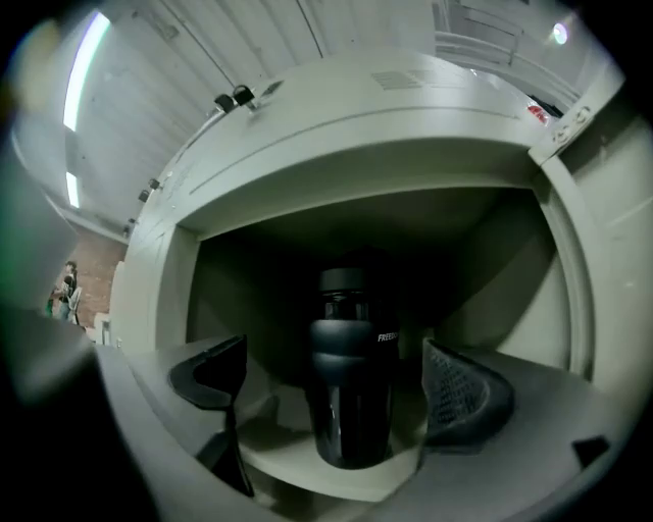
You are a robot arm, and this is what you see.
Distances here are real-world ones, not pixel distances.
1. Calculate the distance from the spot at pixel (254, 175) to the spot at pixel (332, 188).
Around 1.8 in
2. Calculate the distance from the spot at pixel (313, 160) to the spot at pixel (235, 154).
Around 3.4 in
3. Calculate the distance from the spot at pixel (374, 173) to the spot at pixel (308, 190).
Around 1.4 in
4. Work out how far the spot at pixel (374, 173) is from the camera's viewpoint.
Around 2.6 in
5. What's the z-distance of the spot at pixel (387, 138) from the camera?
Around 2.2 in
